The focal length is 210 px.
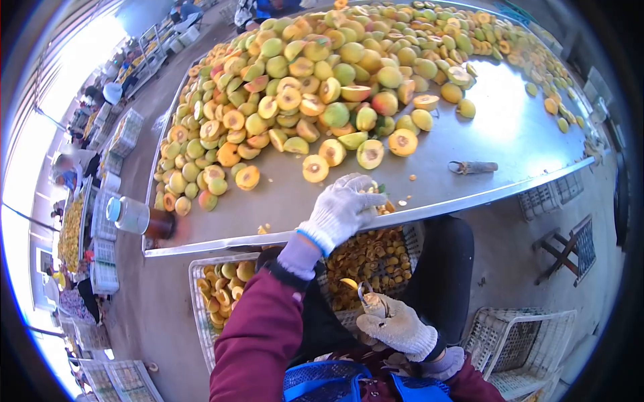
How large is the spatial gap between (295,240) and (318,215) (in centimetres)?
5.4

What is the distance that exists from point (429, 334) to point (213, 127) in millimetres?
680

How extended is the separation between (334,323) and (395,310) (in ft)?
0.768

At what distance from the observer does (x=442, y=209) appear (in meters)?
0.334

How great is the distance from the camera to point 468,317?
56.0 centimetres

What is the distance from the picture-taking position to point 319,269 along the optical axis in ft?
1.194

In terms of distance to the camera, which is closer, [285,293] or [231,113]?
[285,293]

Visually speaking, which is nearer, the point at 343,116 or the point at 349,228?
the point at 349,228

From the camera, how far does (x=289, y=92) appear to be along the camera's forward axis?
43.5 cm

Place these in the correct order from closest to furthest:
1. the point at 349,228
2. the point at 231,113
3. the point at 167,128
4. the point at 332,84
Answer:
the point at 349,228 < the point at 332,84 < the point at 231,113 < the point at 167,128

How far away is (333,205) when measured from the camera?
1.066ft

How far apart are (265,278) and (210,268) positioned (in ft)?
1.735

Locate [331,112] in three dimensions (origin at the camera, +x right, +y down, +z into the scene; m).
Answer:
(0.035, -0.195, 0.432)

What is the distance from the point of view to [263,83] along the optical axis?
45.4 centimetres

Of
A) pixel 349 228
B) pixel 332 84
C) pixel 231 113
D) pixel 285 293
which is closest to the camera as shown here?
pixel 285 293

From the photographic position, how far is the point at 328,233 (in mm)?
308

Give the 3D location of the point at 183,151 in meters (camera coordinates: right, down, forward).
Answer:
(-0.460, -0.167, 0.593)

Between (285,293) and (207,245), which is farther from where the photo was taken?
(207,245)

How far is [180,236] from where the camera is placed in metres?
0.572

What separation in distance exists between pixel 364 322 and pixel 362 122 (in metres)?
0.389

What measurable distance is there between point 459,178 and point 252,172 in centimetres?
49.6

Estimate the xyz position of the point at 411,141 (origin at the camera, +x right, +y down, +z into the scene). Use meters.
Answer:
(0.212, -0.127, 0.406)

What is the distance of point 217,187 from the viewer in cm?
52.0
